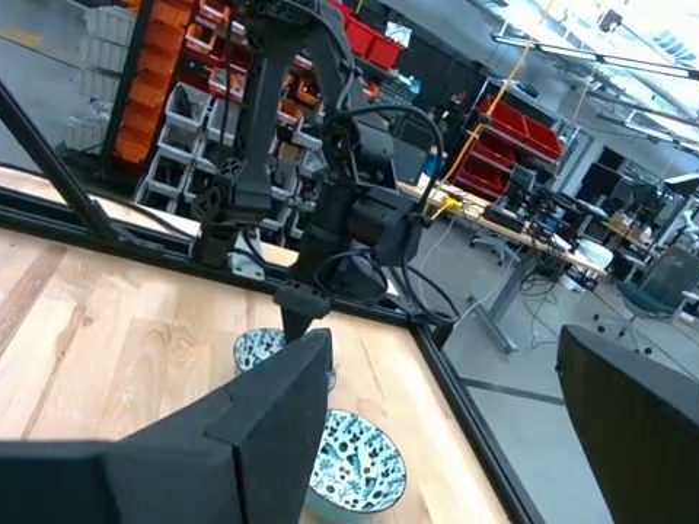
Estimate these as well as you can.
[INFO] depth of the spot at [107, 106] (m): 2.8
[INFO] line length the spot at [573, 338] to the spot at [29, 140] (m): 0.7
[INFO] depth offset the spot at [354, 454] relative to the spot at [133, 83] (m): -2.1
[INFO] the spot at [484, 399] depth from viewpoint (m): 2.4
